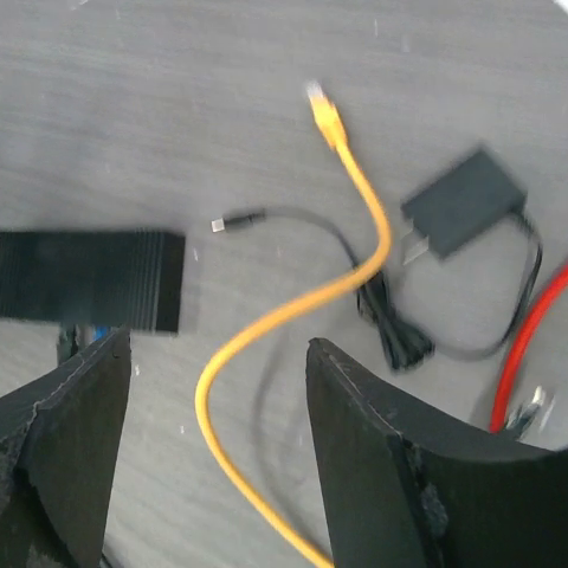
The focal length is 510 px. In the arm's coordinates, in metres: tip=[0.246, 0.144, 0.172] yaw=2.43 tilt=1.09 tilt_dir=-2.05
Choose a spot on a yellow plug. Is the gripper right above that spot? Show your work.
Yellow plug: pixel (326, 113)
Spot straight below the gripper: (330, 357)
Offset right in the picture ≈ 0.005 m
Offset up in the picture ≈ 0.141 m
Picture right, in the arm's axes = (cos(yaw), sin(yaw)) = (cos(2.43), sin(2.43)) = (-0.757, 0.653)
Picture up, in the arm's axes = (-sin(yaw), cos(yaw)) = (-0.653, -0.757)
Move = offset right × picture right + offset up × picture up = 0.005 × (-0.757, 0.653) + 0.141 × (-0.653, -0.757) = (-0.096, -0.103) m
New position = tip + move = (0.246, 0.144) + (-0.096, -0.103) = (0.150, 0.041) m
Length of the move = √((-0.096)² + (-0.103)²) = 0.141 m
Lined up (within 0.02 m)? 0.141 ≥ 0.02, so no
